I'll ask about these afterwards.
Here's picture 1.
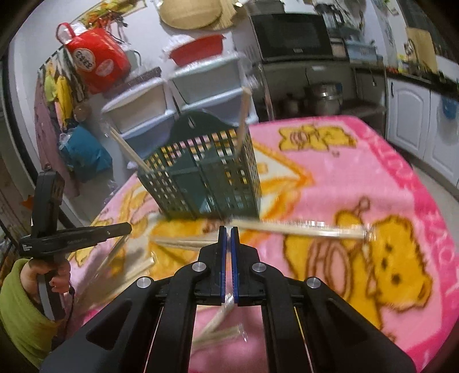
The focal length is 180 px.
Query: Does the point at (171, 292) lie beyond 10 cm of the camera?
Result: No.
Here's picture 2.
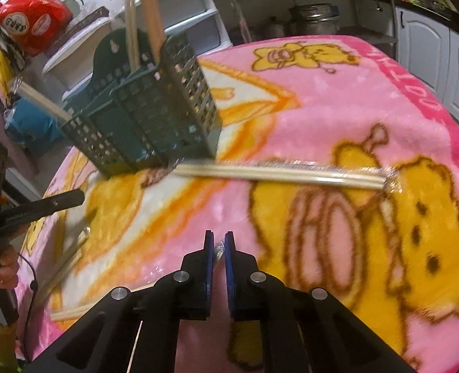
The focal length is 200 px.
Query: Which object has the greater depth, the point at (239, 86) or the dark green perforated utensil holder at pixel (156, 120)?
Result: The point at (239, 86).
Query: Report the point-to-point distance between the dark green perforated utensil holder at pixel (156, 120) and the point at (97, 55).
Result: 13.7 cm.
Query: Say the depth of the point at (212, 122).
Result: 19.9 cm.
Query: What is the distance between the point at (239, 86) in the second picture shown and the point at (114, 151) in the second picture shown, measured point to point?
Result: 20.1 cm.
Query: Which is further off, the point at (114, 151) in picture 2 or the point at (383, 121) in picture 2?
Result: The point at (114, 151) in picture 2.
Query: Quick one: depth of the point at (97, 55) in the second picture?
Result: 16.3 cm.
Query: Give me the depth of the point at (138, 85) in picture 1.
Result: 62.7 cm.
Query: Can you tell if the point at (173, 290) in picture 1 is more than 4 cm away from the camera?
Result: Yes.
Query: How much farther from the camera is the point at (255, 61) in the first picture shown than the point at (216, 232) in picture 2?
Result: 56.5 cm.
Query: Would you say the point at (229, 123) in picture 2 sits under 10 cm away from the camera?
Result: No.
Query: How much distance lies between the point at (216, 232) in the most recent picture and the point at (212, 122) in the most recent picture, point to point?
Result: 11.4 cm.
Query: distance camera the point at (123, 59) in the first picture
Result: 63.2 cm.
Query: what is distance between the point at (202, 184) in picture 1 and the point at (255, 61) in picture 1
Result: 80.7 cm.
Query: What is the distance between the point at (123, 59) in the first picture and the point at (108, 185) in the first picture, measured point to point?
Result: 80.9 cm.
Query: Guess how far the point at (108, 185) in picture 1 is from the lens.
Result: 99.7 cm.
